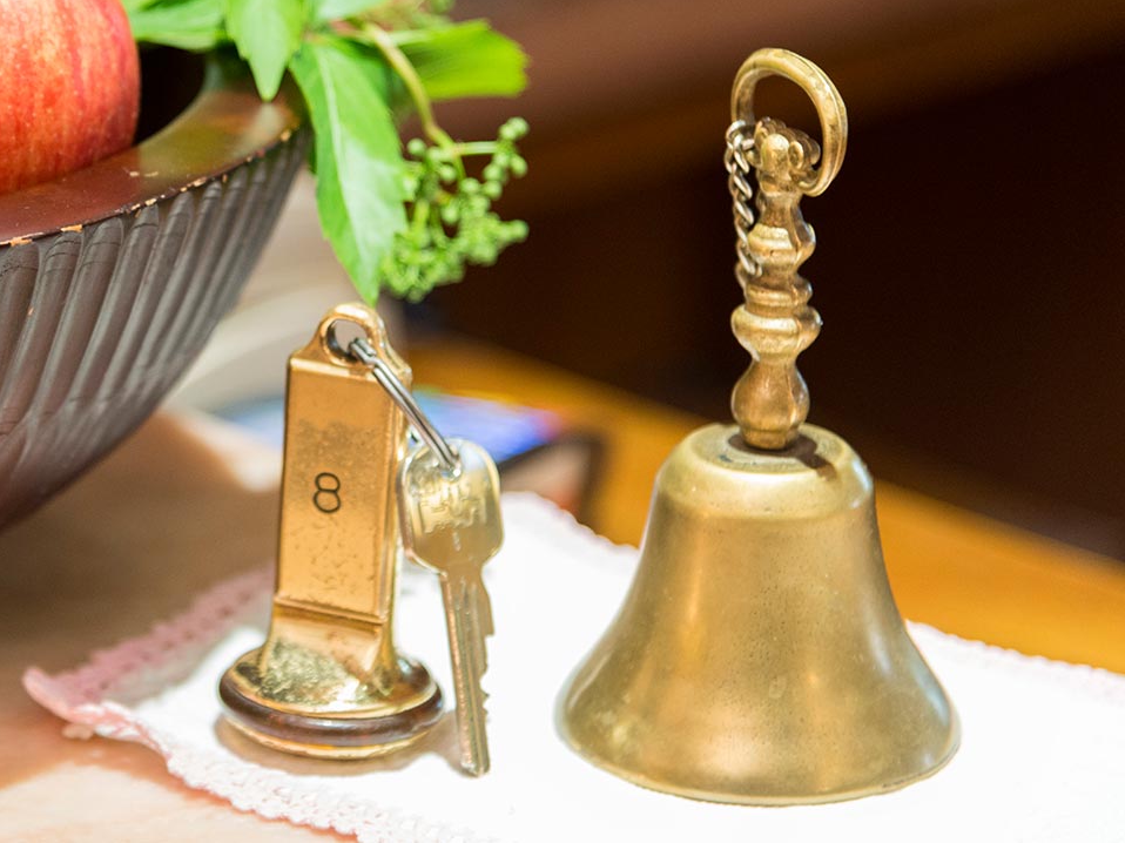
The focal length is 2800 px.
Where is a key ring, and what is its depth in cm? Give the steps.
Location: (408, 405)
Edge pixels: (355, 339), (459, 473)
Size in the image = sqrt((459 - 355)**2 + (473 - 339)**2) = 170 px
True size ~ 3.3 cm
Distance from the camera = focal length * true size / size in the image = 2800 * 3.3 / 170 = 54.4 cm
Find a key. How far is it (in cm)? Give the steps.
Location: (458, 559)
Edge pixels: (450, 443), (480, 774)
Size in the image = sqrt((480 - 450)**2 + (774 - 443)**2) = 332 px
True size ~ 6.5 cm
Distance from the camera = focal length * true size / size in the image = 2800 * 6.5 / 332 = 54.8 cm
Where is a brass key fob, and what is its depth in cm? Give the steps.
Location: (336, 567)
Edge pixels: (328, 755), (347, 304)
Size in the image = sqrt((347 - 328)**2 + (755 - 304)**2) = 451 px
True size ~ 9.1 cm
Distance from the camera = focal length * true size / size in the image = 2800 * 9.1 / 451 = 56.5 cm
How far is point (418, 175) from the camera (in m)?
0.618
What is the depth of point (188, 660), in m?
0.615
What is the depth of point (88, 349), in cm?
56.4
